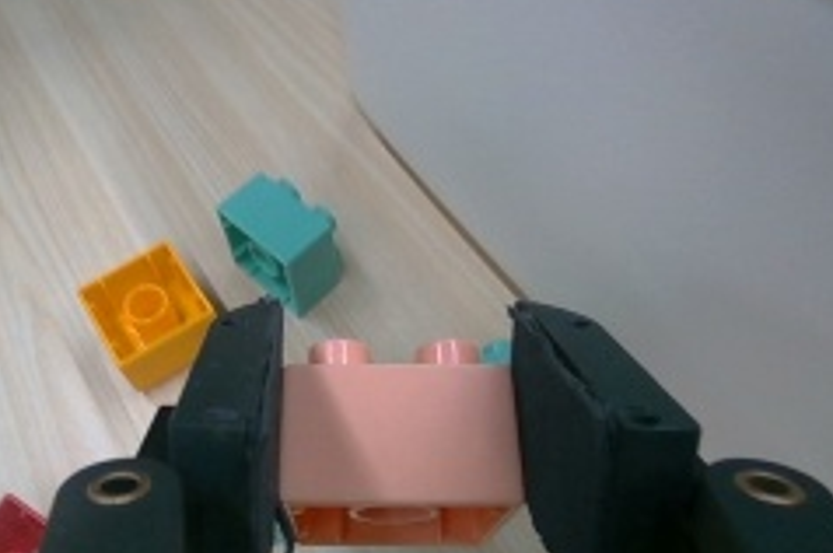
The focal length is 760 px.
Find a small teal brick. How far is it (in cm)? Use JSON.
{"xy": [278, 232], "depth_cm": 22.2}
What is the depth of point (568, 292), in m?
0.20
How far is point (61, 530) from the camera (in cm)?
6.3
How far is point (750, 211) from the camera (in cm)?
12.5
